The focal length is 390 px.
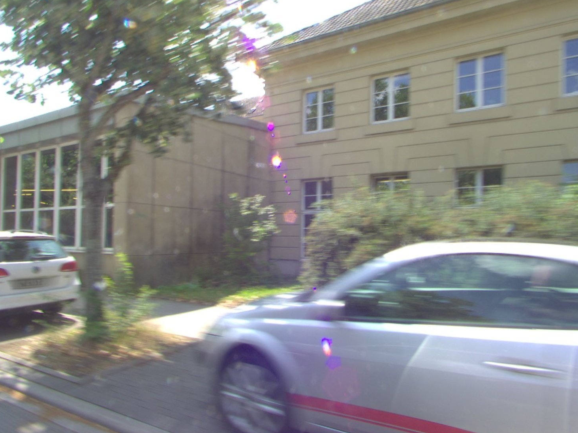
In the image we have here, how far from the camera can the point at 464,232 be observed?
6.51 metres

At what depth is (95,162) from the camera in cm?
525

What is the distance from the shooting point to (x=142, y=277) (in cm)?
967

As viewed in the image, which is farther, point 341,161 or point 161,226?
point 341,161

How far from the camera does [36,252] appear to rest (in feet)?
23.8

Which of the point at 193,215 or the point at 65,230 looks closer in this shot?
the point at 193,215

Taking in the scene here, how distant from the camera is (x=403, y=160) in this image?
12.0m

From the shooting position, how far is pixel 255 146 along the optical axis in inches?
542

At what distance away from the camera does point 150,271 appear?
32.4 ft

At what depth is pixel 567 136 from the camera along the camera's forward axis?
385 inches

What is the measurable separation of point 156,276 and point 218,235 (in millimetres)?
2572

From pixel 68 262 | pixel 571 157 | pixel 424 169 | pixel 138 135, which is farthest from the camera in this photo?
pixel 424 169

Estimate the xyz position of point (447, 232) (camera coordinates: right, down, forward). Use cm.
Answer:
(268, 25, 651)

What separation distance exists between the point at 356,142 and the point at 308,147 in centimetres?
181

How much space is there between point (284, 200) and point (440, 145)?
18.3 ft

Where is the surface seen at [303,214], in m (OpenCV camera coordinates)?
(0.54, -0.06, 14.03)

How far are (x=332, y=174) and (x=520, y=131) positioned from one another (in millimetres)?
5586

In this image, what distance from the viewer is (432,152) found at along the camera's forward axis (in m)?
11.5

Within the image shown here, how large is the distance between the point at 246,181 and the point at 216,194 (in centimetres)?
155

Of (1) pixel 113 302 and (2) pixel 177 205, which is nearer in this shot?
(1) pixel 113 302

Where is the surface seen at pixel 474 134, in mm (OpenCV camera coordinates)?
(5245, -2235, 10943)

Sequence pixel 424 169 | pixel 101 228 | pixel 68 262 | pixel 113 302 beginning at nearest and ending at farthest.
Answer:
pixel 101 228, pixel 68 262, pixel 113 302, pixel 424 169

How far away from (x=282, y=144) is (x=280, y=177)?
1.18 metres
